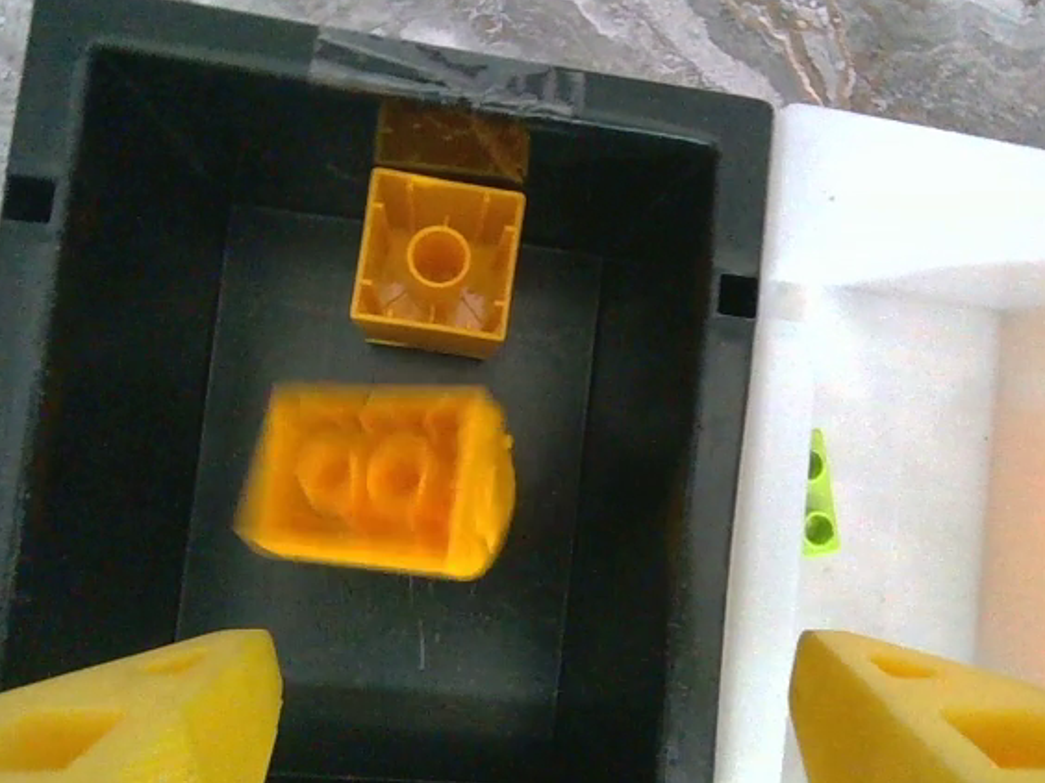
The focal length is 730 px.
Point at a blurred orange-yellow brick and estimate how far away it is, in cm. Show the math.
Location: (377, 482)
Opposite edges: (368, 567), (389, 387)
Apparent span = √((389 − 368)² + (567 − 387)²) = 181 px
Actual span ≈ 3.9 cm
Distance = focal length × actual span ÷ apparent span = 730 × 3.9 ÷ 181 = 15.7 cm
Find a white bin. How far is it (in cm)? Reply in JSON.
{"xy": [886, 195], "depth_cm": 13.1}
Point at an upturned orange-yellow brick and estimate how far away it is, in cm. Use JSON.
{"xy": [438, 260], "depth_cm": 15.7}
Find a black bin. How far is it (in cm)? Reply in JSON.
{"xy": [34, 417], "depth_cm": 10.7}
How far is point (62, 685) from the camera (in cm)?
7.4
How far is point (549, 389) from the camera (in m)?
0.193
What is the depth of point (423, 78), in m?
0.116
